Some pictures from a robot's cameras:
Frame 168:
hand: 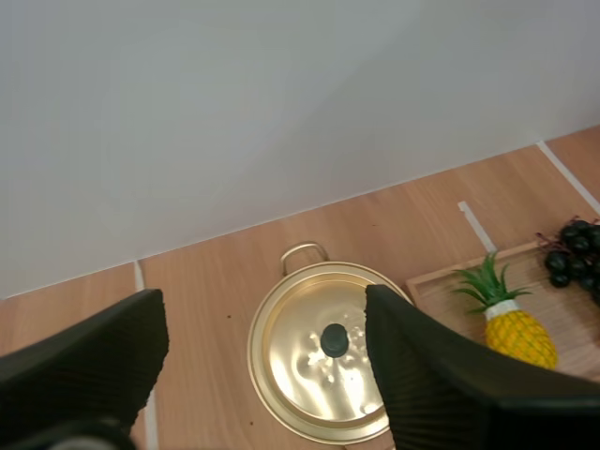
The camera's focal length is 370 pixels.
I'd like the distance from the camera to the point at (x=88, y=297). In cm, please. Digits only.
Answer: 48.0
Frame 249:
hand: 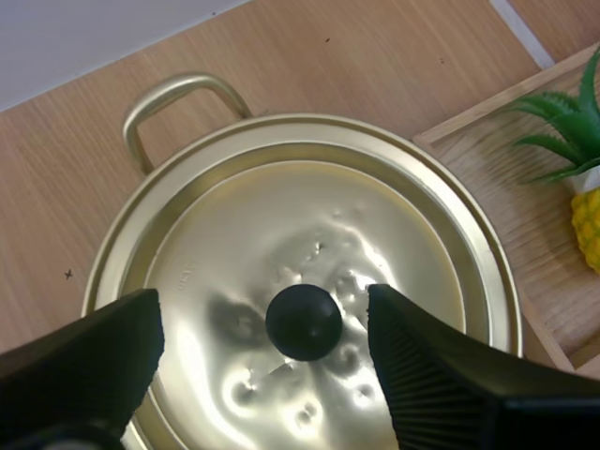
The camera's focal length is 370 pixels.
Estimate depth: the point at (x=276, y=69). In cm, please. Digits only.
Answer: 24.8
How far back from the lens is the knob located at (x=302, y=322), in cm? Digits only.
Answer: 11.7
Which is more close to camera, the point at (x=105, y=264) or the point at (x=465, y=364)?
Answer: point at (x=465, y=364)
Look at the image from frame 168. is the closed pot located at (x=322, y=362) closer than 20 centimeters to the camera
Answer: No
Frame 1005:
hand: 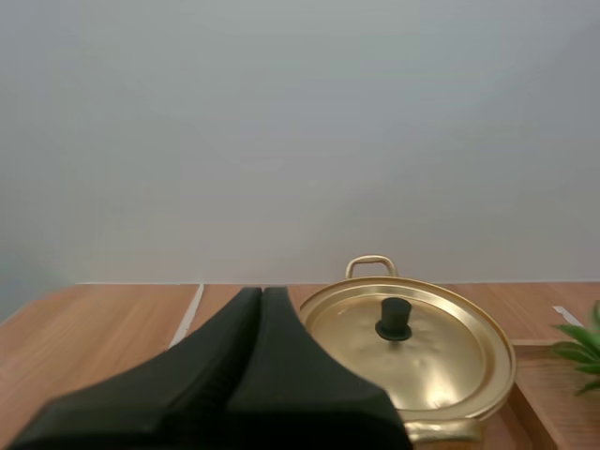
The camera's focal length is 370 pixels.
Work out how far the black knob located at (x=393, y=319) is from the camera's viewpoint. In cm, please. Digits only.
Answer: 27.4
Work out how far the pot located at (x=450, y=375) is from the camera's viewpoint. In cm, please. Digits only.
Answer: 24.8
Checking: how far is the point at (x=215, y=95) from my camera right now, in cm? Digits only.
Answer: 41.5
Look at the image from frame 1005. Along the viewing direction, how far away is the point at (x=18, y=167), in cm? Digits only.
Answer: 45.4
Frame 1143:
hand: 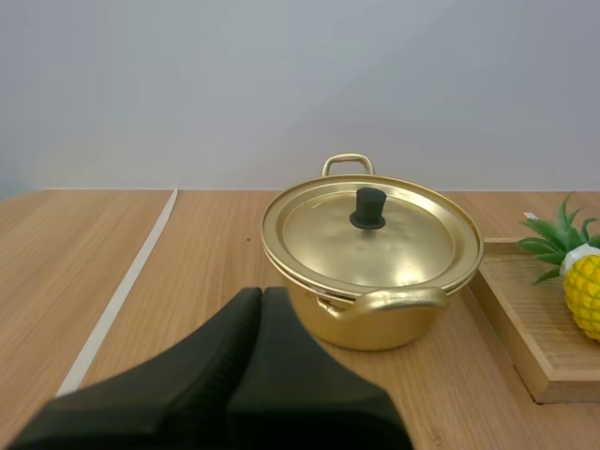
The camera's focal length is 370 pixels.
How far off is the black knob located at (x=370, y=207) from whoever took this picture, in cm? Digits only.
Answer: 27.2
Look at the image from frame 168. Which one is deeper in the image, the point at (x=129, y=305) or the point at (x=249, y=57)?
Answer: point at (x=249, y=57)
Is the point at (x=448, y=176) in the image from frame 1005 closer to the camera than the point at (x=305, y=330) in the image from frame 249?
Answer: No
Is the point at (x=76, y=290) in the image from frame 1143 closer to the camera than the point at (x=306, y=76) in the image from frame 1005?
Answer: Yes
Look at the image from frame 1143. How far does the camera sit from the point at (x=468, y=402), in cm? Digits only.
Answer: 24.1
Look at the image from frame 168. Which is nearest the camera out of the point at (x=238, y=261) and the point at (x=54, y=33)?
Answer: point at (x=54, y=33)
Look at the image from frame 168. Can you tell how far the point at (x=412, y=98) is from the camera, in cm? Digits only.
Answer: 40.0
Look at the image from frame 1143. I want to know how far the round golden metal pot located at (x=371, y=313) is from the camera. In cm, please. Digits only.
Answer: 19.9
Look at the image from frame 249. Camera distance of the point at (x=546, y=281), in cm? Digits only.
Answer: 21.7
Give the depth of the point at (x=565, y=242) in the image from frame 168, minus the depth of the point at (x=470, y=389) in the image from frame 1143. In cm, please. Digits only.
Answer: 17.7
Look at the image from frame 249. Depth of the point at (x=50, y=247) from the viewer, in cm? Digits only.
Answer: 21.7
